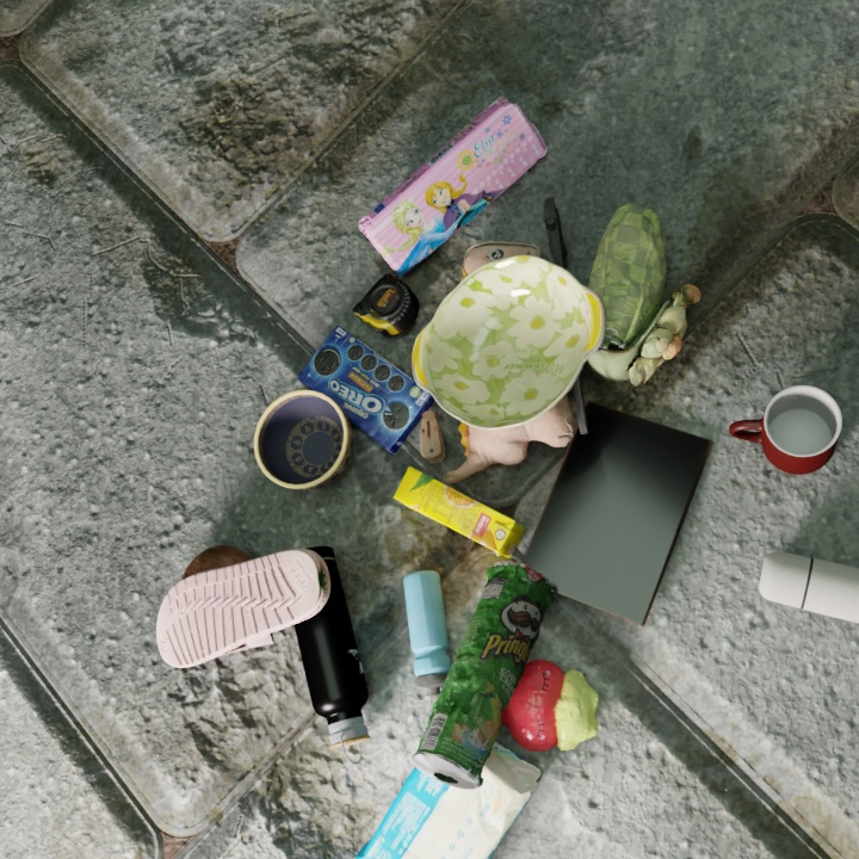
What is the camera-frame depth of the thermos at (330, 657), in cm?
118.0
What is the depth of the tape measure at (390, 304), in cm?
127.7
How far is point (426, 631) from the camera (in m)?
1.15
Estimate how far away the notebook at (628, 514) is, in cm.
115.7
